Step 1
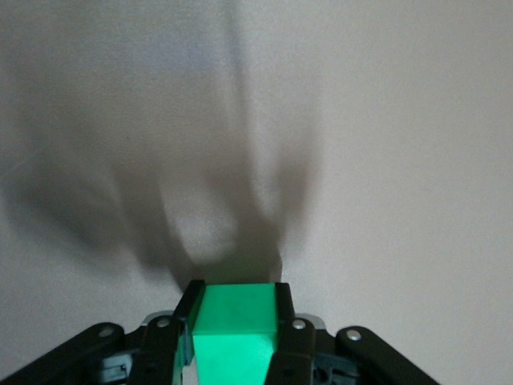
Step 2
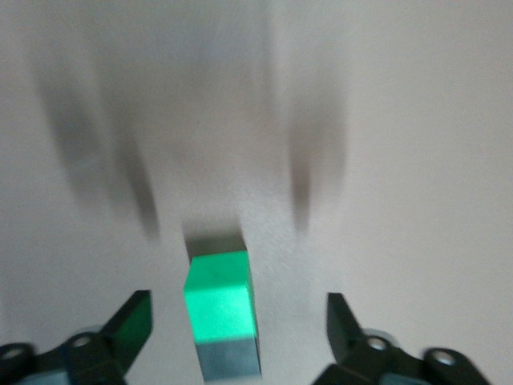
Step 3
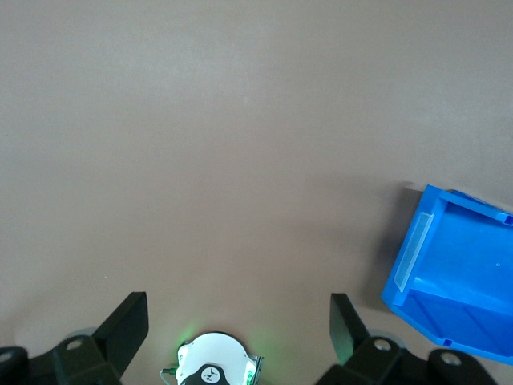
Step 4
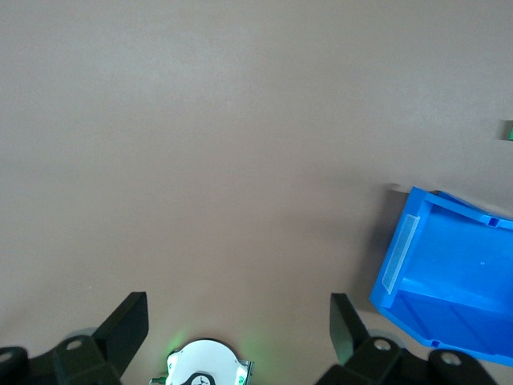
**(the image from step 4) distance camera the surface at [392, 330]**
67.8 centimetres

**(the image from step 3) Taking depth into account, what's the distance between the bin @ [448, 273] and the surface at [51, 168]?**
86.7 centimetres

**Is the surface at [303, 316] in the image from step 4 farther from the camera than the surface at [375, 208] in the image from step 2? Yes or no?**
yes

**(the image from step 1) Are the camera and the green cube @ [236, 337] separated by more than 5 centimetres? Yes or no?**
yes

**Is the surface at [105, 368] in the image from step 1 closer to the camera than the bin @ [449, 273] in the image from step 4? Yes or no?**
yes

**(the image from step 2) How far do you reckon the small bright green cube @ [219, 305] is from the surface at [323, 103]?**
12.1 centimetres

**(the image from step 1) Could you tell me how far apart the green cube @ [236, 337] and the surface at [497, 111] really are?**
15.8 centimetres

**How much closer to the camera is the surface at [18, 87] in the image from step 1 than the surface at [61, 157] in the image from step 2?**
6.0 centimetres

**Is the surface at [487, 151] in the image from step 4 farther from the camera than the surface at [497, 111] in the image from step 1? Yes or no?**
yes

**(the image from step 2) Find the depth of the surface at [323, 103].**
16.8 centimetres

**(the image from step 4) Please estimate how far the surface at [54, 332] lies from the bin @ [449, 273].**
90.6 centimetres

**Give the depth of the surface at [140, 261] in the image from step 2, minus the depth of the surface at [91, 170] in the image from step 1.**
7.1 centimetres

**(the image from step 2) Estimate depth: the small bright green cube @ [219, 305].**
16.3 centimetres

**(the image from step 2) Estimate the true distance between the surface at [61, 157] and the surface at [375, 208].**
18.8 centimetres

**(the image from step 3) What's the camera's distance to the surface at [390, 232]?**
62.5 centimetres

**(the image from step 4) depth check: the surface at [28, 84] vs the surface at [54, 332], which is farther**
the surface at [54, 332]

